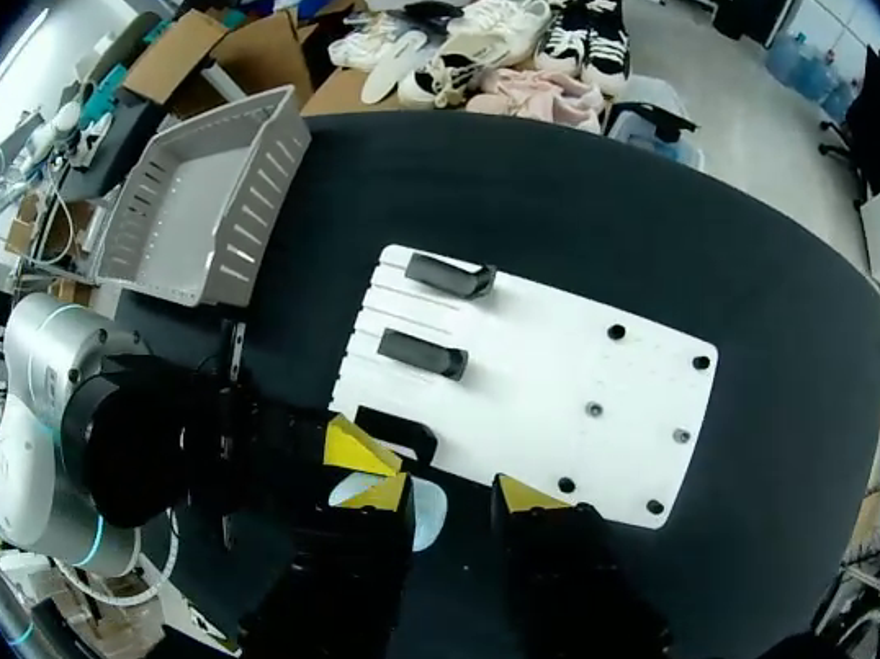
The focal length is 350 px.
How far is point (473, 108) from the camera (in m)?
0.522
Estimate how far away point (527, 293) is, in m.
0.259
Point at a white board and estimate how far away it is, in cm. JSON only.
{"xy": [547, 362], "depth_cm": 25.1}
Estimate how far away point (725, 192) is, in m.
0.246
